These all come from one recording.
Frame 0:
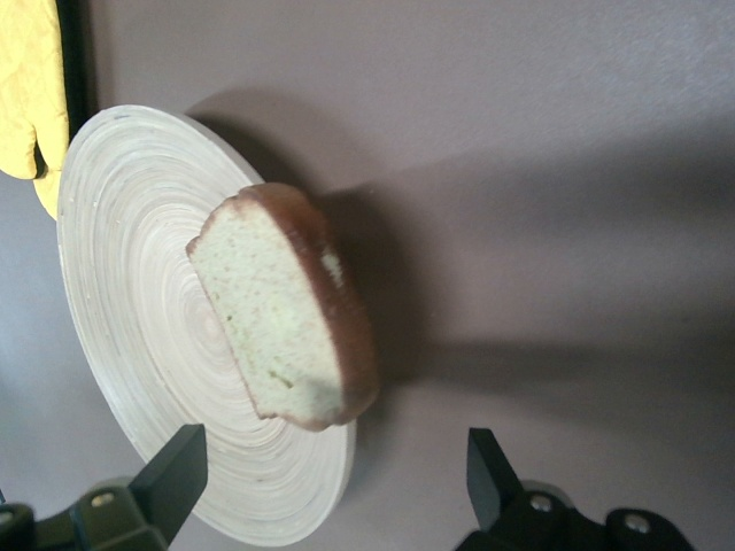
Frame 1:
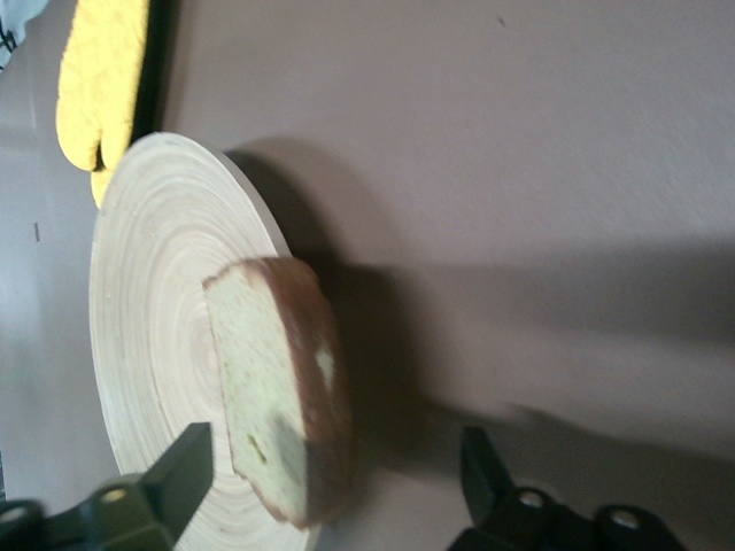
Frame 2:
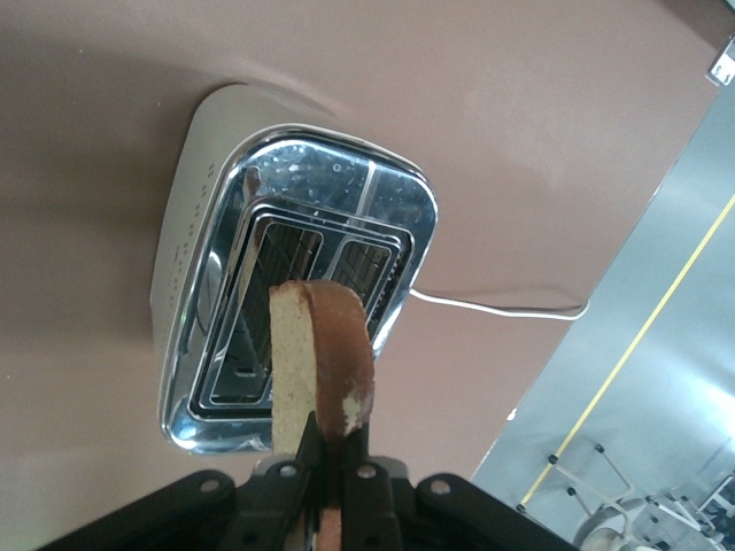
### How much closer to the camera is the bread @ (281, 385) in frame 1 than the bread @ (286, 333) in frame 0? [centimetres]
3

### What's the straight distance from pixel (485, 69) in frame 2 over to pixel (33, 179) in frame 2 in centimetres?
44

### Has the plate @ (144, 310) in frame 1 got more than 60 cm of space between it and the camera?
No

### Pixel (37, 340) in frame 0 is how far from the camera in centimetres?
60

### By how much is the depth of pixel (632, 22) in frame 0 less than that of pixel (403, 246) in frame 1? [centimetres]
6

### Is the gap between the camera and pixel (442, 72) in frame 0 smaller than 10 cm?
No

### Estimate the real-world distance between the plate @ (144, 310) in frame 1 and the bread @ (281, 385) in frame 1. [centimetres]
26

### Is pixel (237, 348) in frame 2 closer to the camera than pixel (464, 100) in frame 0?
No

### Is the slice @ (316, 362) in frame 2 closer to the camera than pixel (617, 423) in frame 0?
Yes

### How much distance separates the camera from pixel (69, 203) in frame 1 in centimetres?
56

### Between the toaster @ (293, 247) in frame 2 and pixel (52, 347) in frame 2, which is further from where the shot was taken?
pixel (52, 347) in frame 2

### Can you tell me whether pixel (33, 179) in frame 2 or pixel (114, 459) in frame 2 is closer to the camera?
pixel (33, 179) in frame 2

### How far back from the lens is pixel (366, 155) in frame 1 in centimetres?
22

